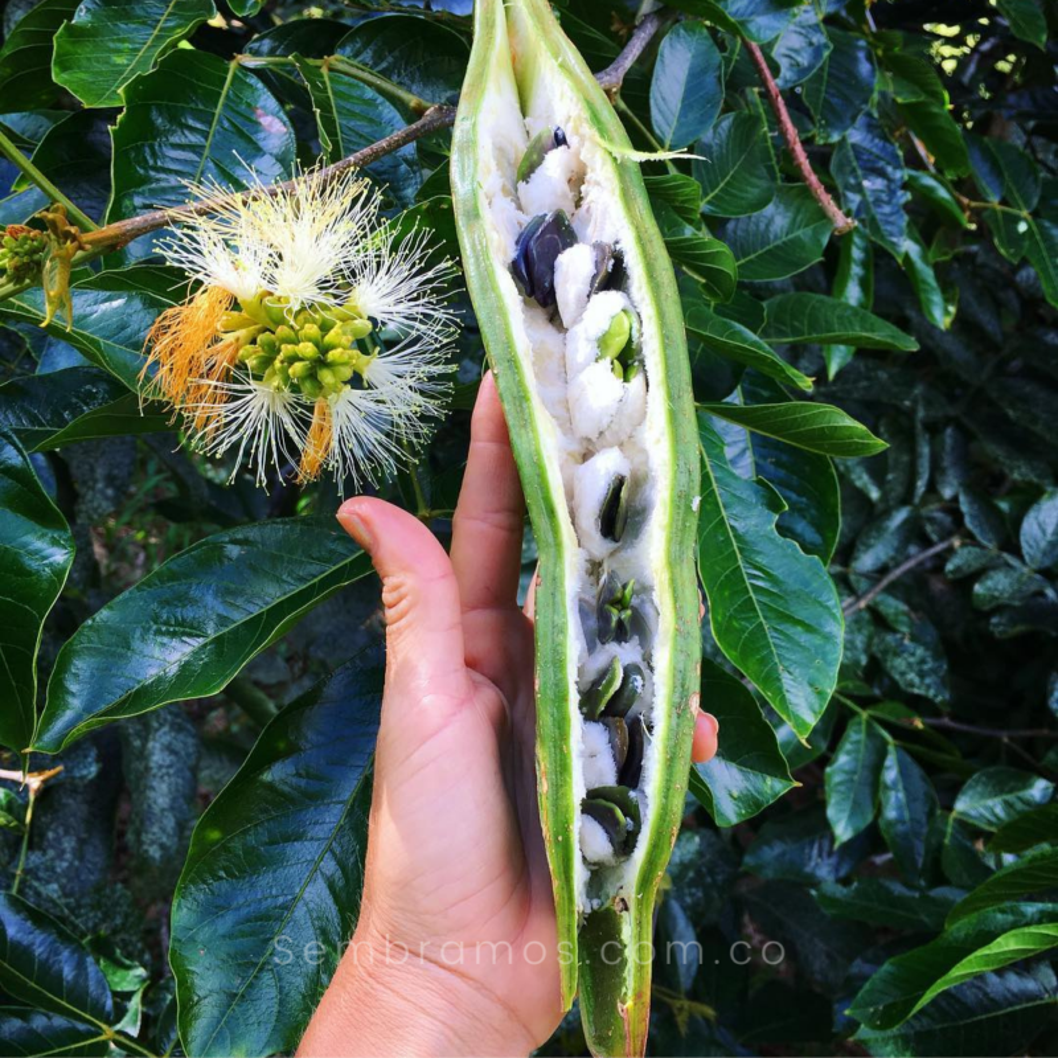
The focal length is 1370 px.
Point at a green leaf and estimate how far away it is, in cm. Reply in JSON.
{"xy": [193, 622], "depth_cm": 43.5}
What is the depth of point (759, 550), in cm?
46.6
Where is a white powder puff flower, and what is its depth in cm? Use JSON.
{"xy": [306, 329], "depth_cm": 43.8}
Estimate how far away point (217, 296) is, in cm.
43.3
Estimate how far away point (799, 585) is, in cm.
46.1
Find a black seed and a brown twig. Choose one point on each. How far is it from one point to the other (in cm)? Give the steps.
Black seed: at (541, 254), depth ≈ 44.0 cm
Brown twig: at (324, 175), depth ≈ 42.8 cm
Difference across the image ≈ 7.1 cm
Depth difference = 44.0 − 42.8 = 1.2 cm
Distance = √(difference across the image² + depth difference²) = √(7.1² + 1.2²) = 7.2 cm
